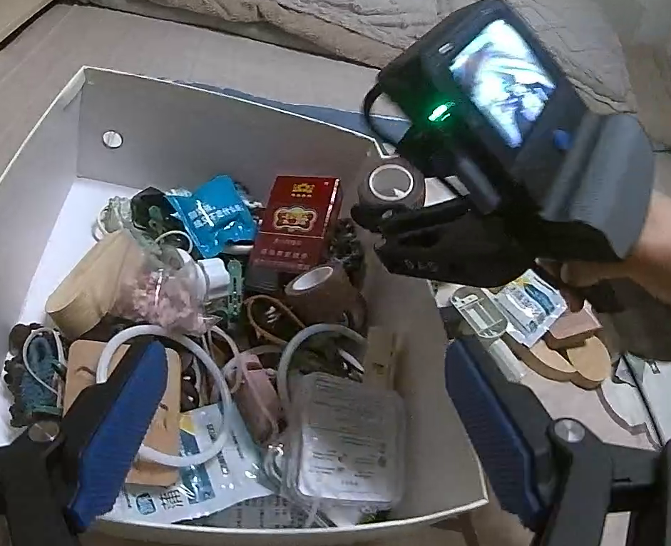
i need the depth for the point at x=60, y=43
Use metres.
Its depth is about 0.504 metres.
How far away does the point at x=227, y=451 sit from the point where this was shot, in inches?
Estimated at 8.8 inches.
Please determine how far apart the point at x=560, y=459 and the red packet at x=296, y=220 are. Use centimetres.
Roughly 28.8 centimetres in a straight line.
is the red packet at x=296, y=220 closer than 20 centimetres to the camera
nope
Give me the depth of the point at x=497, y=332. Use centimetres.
About 38.9 centimetres from the camera.
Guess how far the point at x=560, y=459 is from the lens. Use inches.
It's about 2.8 inches away.
